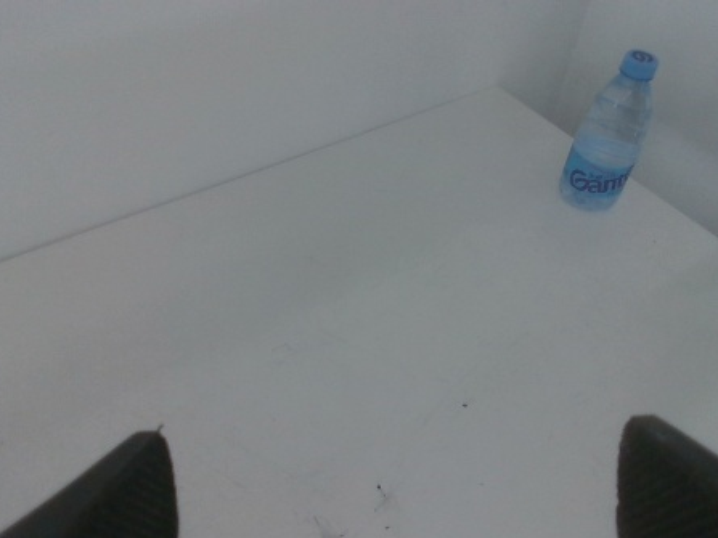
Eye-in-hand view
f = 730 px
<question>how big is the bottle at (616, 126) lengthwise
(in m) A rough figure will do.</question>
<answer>0.17 m</answer>
